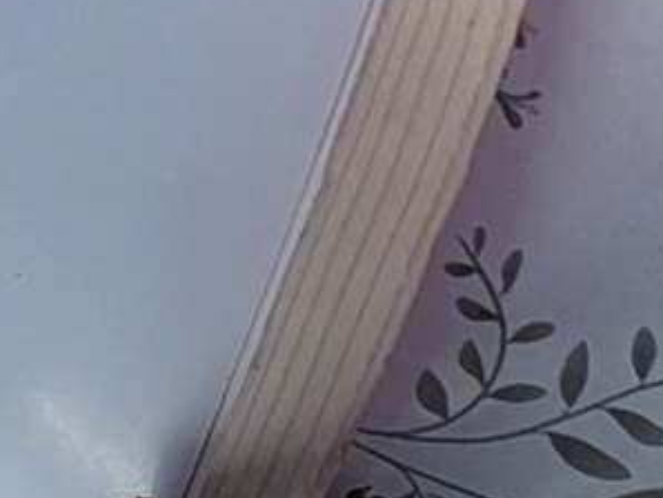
The photo places the spot at (47, 330) at a depth of 112 millimetres.
Measured from the camera, the closer of the spot at (58, 292) and the spot at (337, 198) is the spot at (337, 198).
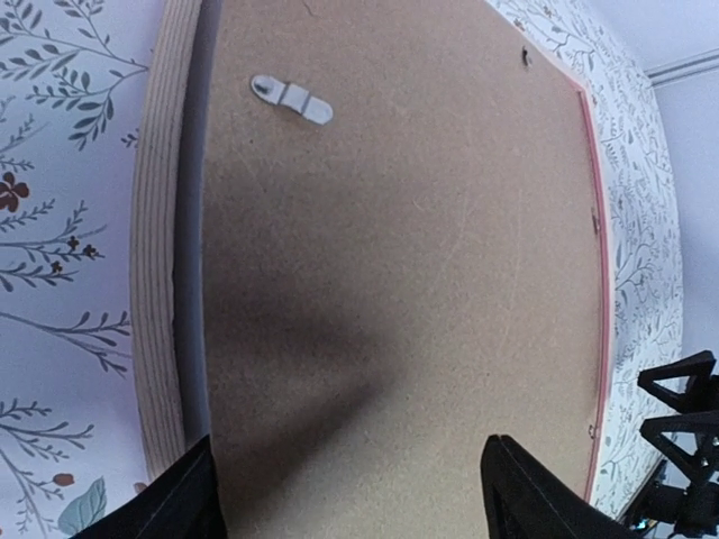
The photo places the spot at (392, 262) at a depth of 153 millimetres.
Measured from the camera, the closer of the spot at (357, 302) and the spot at (437, 218) is the spot at (357, 302).
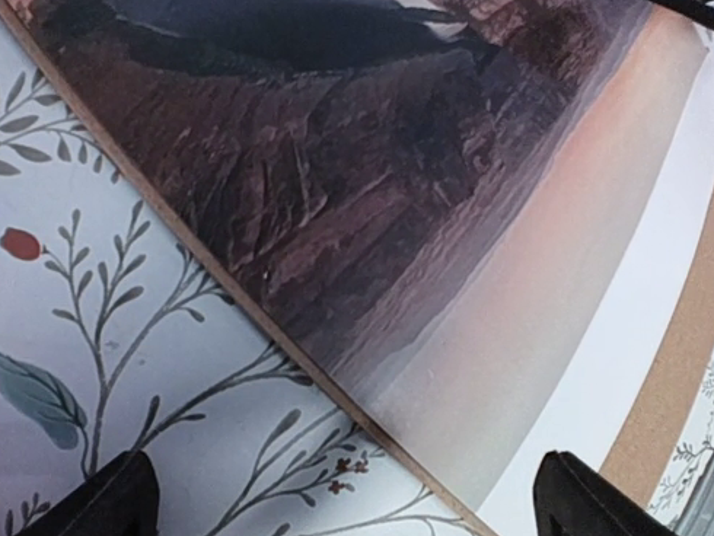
The photo places the spot at (630, 76) at a depth of 193 millimetres.
Measured from the camera, the closer of the spot at (622, 44) and the spot at (79, 380) is the spot at (79, 380).
